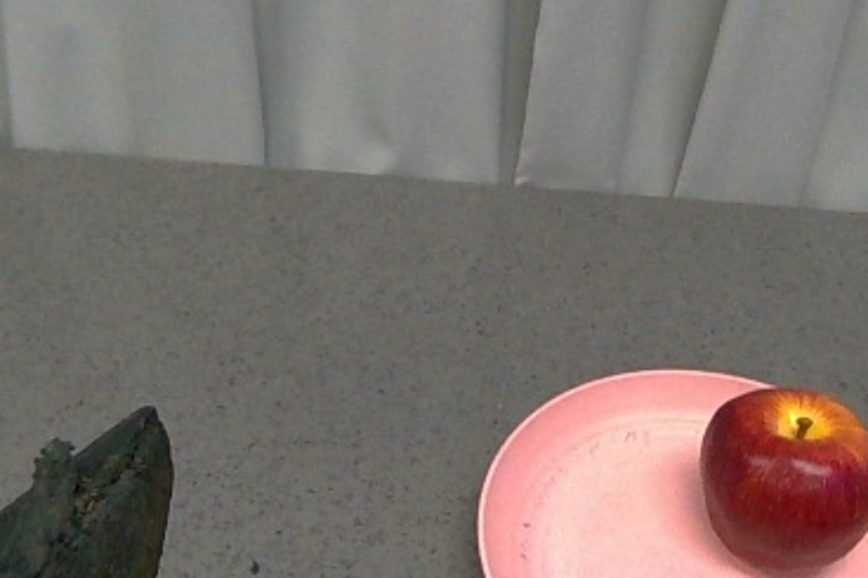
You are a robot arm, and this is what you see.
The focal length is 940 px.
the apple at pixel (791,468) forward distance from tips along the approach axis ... 22.4 cm
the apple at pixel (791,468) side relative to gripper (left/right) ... right
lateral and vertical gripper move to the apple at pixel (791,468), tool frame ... right by 12.7 cm, down by 20.4 cm
